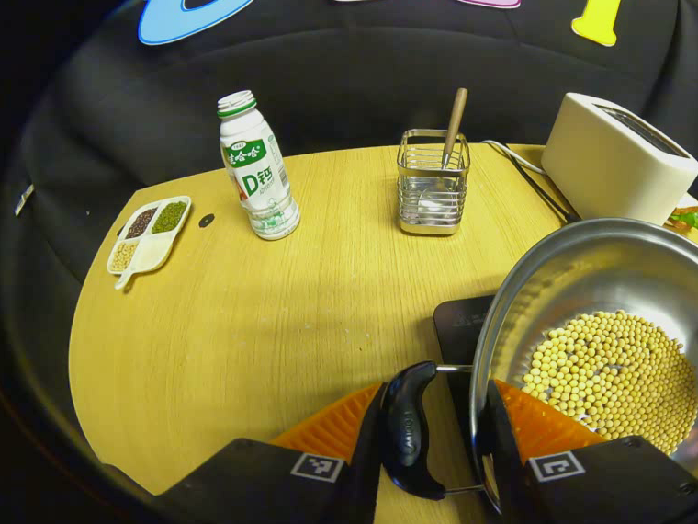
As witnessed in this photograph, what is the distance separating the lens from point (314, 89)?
0.461 meters

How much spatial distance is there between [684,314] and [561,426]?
0.224 m

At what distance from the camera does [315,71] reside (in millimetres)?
430

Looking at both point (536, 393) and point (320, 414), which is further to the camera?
point (536, 393)

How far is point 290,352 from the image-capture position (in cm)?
26.9

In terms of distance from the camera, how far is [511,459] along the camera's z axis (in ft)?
0.202

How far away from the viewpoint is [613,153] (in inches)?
8.25

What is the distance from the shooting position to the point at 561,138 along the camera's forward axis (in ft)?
1.020

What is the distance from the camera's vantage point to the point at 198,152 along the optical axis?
537 millimetres

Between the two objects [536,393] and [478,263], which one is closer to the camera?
[536,393]

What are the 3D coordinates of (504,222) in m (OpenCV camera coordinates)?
(0.196, -0.059, 0.333)

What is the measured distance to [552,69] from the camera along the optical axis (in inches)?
14.81

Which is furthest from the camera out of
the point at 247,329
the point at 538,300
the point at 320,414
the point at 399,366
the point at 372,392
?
the point at 247,329

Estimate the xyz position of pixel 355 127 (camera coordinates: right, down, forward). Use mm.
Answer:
(-2, -301, 532)

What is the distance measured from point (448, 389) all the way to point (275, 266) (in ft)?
0.792

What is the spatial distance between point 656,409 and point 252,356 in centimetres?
36.8

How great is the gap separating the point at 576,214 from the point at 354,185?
0.332 m

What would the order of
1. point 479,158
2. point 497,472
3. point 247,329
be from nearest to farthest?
point 497,472 → point 247,329 → point 479,158

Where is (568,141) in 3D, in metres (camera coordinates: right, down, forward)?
(0.296, -0.200, 0.297)

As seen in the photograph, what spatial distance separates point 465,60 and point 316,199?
0.403m

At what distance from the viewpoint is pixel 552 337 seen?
0.175 meters

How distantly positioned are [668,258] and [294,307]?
359 mm
